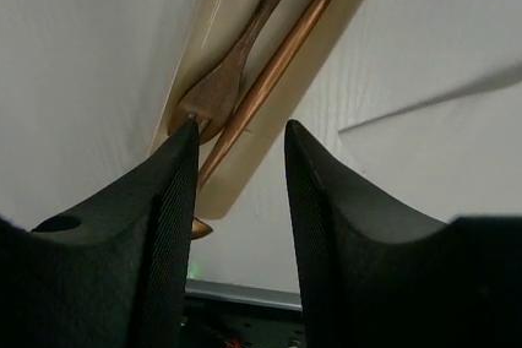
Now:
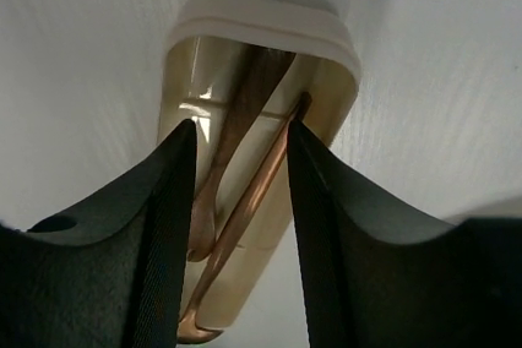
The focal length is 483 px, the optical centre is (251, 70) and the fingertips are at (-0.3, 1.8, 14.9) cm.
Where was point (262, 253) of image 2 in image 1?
[266, 140]
